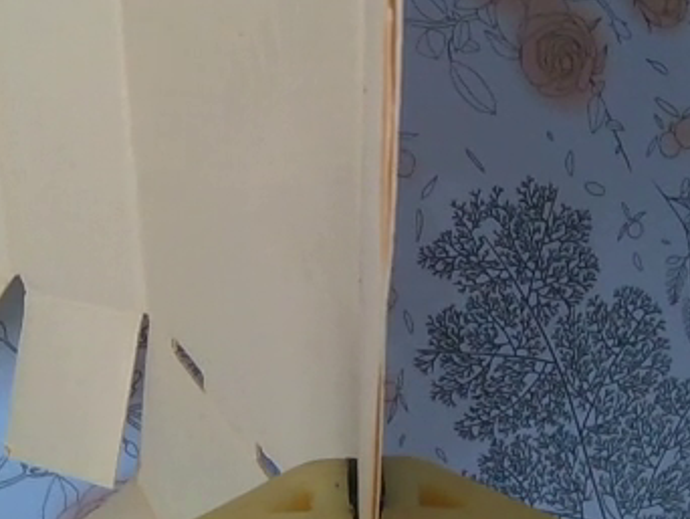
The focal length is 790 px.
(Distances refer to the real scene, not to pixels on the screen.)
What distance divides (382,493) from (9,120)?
0.506ft

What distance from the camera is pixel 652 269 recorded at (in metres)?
0.263

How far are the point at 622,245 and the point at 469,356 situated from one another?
6.3 cm

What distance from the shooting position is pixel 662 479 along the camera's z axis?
277mm

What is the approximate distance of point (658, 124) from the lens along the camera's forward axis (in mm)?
255

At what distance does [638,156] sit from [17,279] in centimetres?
19.4

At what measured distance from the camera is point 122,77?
0.187 m

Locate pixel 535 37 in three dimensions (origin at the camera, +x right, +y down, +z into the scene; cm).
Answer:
(6.0, -7.0, 24.3)

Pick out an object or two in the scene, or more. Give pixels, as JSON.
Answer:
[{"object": "box", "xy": [206, 21]}]

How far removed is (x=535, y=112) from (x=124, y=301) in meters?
0.137

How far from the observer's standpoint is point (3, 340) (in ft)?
0.752

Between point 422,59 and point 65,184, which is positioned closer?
point 65,184

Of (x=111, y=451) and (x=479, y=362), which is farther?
(x=479, y=362)

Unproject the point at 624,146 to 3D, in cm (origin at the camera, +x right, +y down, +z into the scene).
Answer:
(9.1, -3.7, 25.4)

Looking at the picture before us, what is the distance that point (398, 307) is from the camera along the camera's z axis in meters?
0.249

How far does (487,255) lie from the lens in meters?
0.252

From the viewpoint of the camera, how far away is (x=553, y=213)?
254 millimetres

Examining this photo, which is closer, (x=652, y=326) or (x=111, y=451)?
(x=111, y=451)
